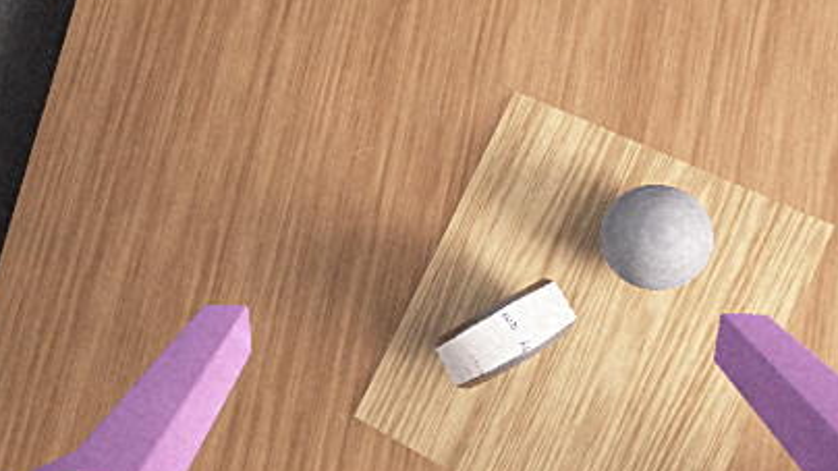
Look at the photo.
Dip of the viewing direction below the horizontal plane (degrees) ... 80 deg
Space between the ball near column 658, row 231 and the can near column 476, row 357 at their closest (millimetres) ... 36 mm
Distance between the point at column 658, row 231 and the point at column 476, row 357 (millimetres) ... 129 mm
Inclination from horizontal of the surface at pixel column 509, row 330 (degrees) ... 5 deg
